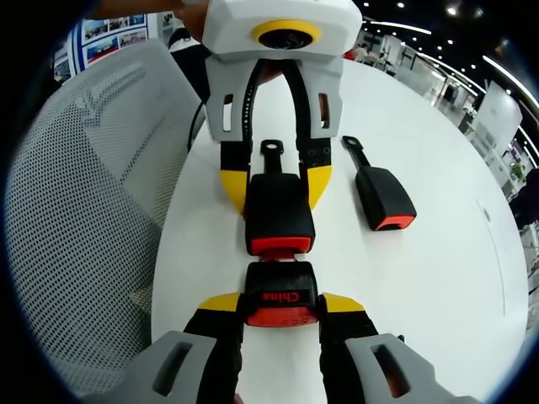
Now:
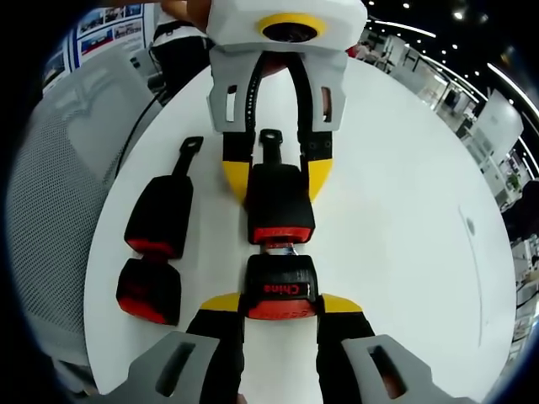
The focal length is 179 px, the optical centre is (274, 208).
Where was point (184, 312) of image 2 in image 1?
hidden
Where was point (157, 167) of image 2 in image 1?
hidden
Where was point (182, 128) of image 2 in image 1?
hidden
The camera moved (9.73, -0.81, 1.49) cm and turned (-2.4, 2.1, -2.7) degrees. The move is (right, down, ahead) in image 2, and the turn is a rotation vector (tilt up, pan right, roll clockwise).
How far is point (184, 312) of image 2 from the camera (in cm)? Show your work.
Match in image 1: hidden, so can't triangulate
Estimated depth ≈ 11.6 cm
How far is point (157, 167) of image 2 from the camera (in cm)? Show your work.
Match in image 1: hidden, so can't triangulate
Estimated depth ≈ 18.6 cm
